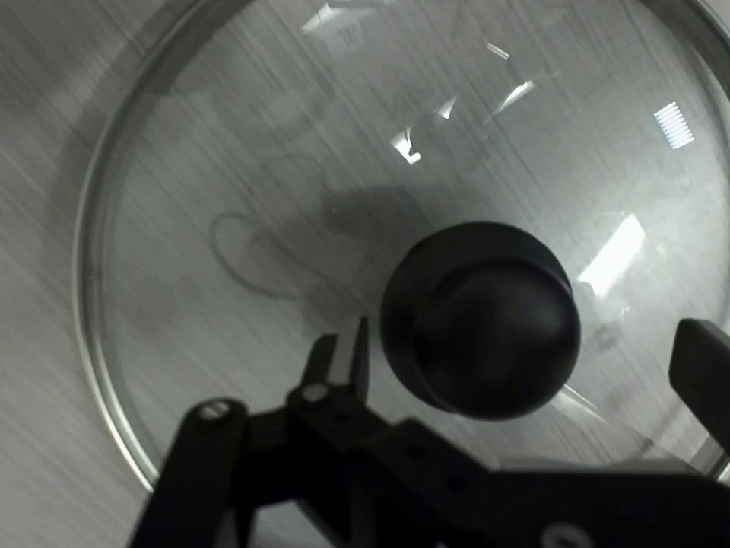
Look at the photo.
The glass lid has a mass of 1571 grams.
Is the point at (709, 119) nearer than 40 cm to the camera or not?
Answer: yes
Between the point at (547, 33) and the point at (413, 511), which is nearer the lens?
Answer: point at (413, 511)
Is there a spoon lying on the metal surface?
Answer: No, there is no spoon in view.
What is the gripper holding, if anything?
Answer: The gripper doesn't appear to be holding anything.
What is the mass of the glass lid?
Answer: 1571 grams
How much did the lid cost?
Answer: Can't tell from the photo.
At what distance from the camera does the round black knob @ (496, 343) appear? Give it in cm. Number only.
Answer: 14.4
